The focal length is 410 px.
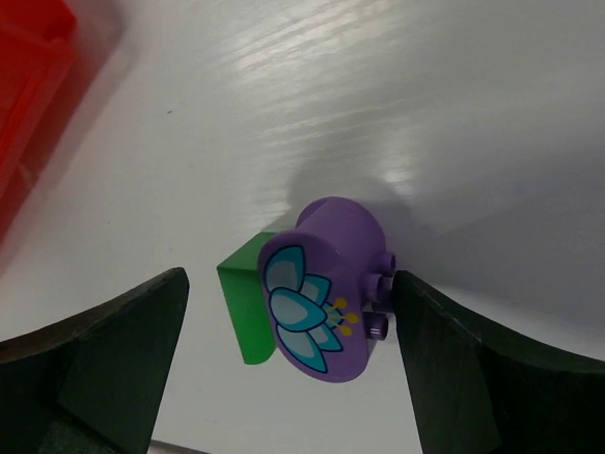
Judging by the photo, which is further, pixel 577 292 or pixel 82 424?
pixel 577 292

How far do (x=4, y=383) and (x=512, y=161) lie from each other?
130 mm

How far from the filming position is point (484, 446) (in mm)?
73

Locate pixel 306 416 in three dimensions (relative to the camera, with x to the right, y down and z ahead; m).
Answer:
(0.002, 0.100, 0.215)

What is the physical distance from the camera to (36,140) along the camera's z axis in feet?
0.729

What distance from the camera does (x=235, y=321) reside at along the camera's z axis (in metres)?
0.164

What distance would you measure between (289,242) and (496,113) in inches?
2.82

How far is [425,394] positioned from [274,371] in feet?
0.387

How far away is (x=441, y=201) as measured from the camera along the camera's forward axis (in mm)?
135

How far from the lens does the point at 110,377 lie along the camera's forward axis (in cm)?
9.3

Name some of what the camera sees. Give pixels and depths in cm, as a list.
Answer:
- purple lego (331,283): 12.6 cm
- green lego (241,306): 15.9 cm

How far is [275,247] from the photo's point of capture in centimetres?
13.1

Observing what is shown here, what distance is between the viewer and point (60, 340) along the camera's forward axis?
8.3 centimetres

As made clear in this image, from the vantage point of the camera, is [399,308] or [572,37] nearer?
[572,37]

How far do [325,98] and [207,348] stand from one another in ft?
0.518

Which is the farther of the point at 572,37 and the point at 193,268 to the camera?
the point at 193,268

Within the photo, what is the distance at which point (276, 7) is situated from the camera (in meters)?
0.133

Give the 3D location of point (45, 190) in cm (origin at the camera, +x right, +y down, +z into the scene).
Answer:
(-15.2, -2.1, 23.9)
